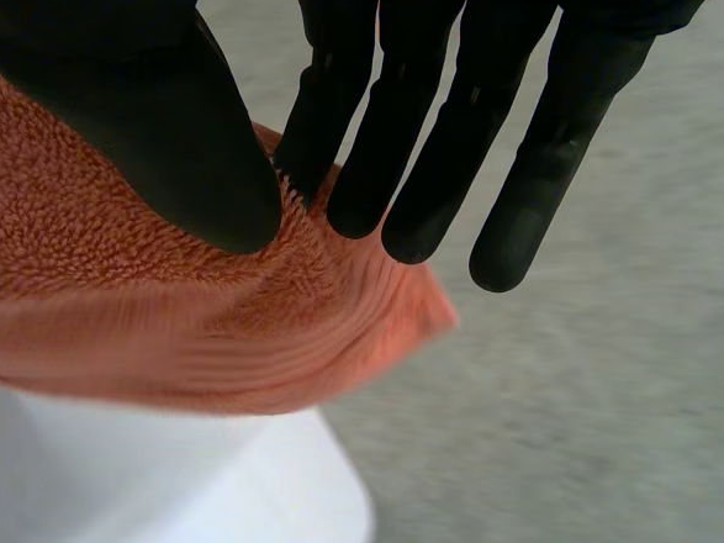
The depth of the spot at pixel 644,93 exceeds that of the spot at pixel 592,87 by 38.8 cm.
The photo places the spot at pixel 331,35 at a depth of 12.2 cm.
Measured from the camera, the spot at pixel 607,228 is 52.2 cm away.
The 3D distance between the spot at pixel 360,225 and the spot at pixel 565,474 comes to 56.0 cm.
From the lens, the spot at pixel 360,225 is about 13.1 cm away.
